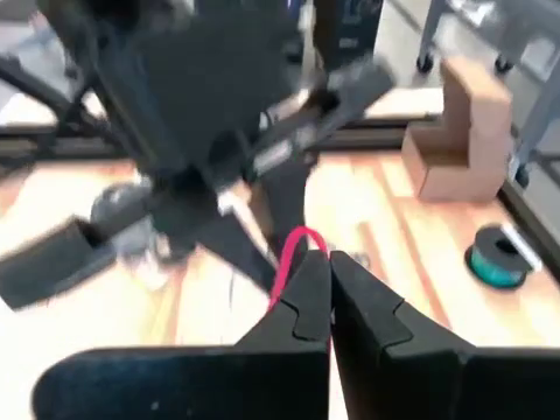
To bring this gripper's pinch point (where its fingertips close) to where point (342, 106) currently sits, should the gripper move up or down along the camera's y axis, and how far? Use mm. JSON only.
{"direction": "up", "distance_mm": 64}

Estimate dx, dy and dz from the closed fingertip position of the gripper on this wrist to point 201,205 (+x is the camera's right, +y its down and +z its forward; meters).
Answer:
(-0.048, -0.020, 0.050)

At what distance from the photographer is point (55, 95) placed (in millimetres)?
471

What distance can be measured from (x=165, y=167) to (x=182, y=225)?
0.025 m

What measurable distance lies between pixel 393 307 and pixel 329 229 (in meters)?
0.388

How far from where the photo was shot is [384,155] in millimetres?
562

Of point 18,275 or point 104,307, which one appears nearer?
point 18,275

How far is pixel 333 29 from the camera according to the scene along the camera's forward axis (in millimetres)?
1921

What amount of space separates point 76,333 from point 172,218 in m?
0.275

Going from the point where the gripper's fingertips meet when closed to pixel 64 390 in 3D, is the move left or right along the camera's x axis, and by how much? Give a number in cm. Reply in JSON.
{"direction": "left", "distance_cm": 3.6}

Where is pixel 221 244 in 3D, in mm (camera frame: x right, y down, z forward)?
(-25, 14, 162)

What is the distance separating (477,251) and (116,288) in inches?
15.13

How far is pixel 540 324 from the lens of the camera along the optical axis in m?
0.369

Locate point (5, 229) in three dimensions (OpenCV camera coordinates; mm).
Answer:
(-316, 22, 448)

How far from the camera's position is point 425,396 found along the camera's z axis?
0.154 feet

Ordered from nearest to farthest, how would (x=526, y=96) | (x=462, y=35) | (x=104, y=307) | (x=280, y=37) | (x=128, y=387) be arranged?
(x=128, y=387) → (x=280, y=37) → (x=104, y=307) → (x=526, y=96) → (x=462, y=35)

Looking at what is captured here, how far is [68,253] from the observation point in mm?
141

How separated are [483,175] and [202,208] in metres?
0.422

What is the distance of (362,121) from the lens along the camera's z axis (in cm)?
59.3

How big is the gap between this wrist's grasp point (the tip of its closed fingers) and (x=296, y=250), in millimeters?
65

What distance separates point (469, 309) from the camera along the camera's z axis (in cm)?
38.2

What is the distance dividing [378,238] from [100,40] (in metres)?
0.369

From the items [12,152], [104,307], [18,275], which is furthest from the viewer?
[12,152]

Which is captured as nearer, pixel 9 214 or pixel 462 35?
pixel 9 214

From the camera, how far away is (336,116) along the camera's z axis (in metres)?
0.172

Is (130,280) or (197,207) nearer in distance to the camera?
(197,207)

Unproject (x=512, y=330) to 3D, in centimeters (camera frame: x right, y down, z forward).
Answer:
(23.3, 12.1, 36.5)
